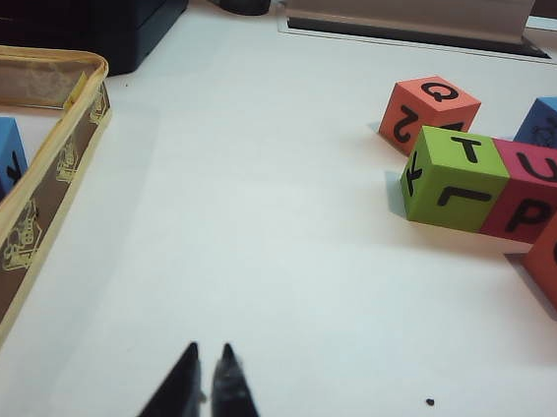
distance, fingertips to the lime green block = 0.246 m
